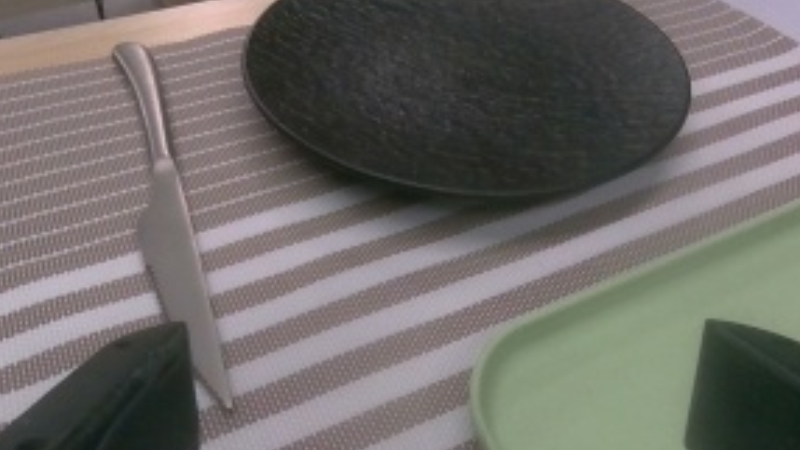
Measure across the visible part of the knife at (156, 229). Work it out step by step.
Physical size ≈ 2.1 cm
Opposite edges: (137, 234), (191, 221)
Size in the image = √((191 - 137)² + (234 - 221)²) = 56 px
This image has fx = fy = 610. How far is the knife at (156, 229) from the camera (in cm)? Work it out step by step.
Distance from the camera = focal length · physical size / size in the image = 610 · 2.1 / 56 = 22.9 cm
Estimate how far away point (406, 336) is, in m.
0.213
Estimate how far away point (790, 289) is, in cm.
22.9
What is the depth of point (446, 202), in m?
0.257
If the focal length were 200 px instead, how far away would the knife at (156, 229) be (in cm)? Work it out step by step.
Distance from the camera = focal length · physical size / size in the image = 200 · 2.1 / 56 = 7.5 cm
